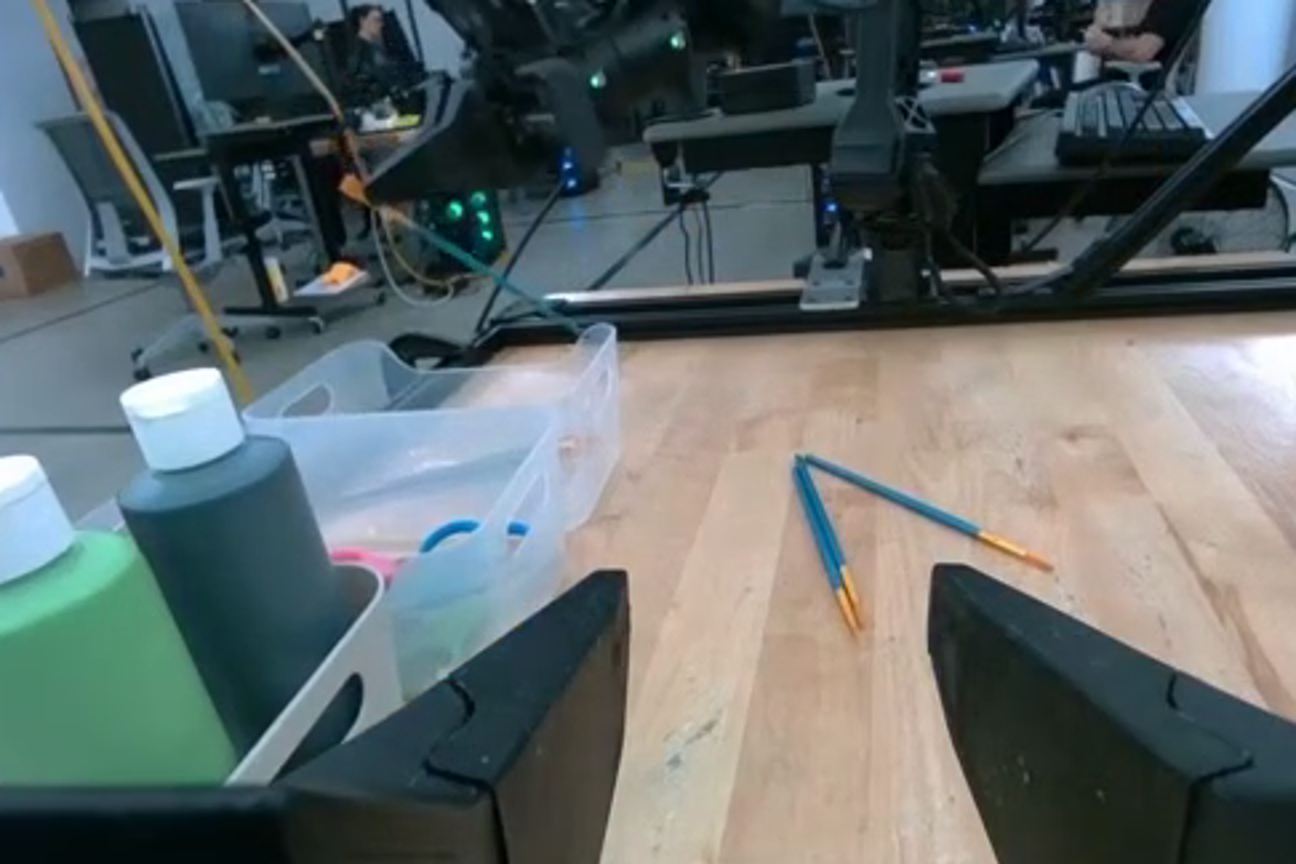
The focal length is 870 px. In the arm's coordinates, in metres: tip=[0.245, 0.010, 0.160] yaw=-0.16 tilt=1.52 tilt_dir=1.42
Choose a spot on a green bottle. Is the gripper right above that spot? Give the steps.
Green bottle: pixel (41, 638)
Spot straight below the gripper: below the picture
Gap right in the picture ≈ -0.162 m
Gap up in the picture ≈ 0.067 m
Picture right, in the arm's axes = (cos(yaw), sin(yaw)) = (cos(-0.16), sin(-0.16)) = (0.987, -0.159)
Picture up, in the arm's axes = (-sin(yaw), cos(yaw)) = (0.159, 0.987)
Move = gap right × picture right + gap up × picture up = -0.162 × (0.987, -0.159) + 0.067 × (0.159, 0.987) = (-0.149, 0.092) m
Target = tip + move = (0.245, 0.010) + (-0.149, 0.092) = (0.096, 0.102) m
Distance to move = √((-0.149)² + 0.092²) = 0.175 m
Lined up (within 0.02 m)? 0.175 ≥ 0.02, so no
